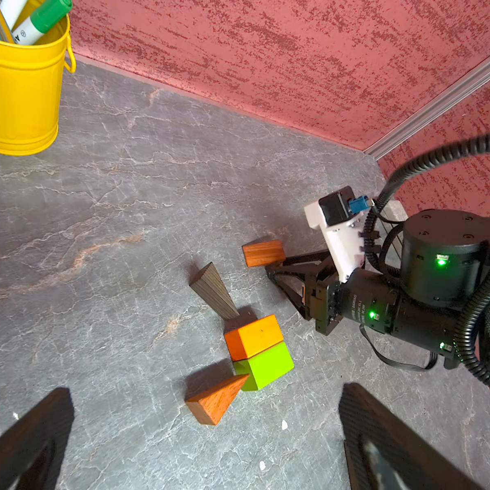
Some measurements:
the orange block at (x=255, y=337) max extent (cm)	6.5
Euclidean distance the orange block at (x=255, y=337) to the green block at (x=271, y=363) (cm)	3.1
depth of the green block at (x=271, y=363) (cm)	30.3
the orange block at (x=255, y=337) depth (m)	0.304
